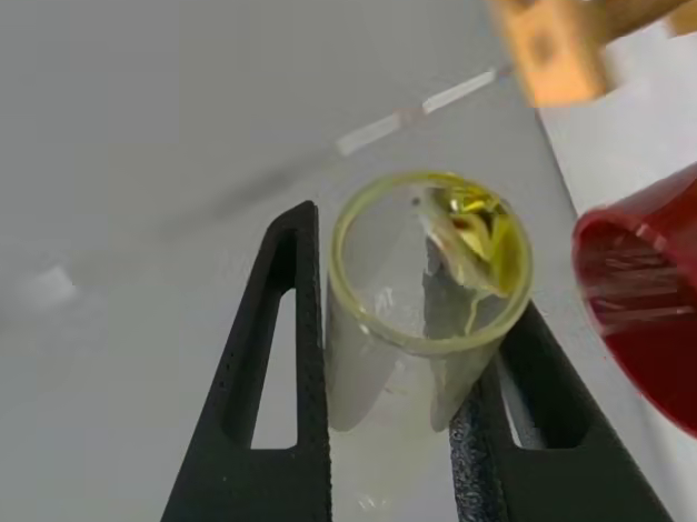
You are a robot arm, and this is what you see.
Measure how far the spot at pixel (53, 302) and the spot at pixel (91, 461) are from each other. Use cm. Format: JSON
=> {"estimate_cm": 9.7}
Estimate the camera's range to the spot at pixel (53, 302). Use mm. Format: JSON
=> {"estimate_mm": 392}
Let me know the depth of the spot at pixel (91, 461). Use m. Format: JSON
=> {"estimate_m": 0.411}
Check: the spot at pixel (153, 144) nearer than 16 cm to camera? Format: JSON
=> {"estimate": false}
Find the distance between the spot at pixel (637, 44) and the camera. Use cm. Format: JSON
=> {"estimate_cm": 32.2}
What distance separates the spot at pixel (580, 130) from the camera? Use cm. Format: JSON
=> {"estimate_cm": 40.3}
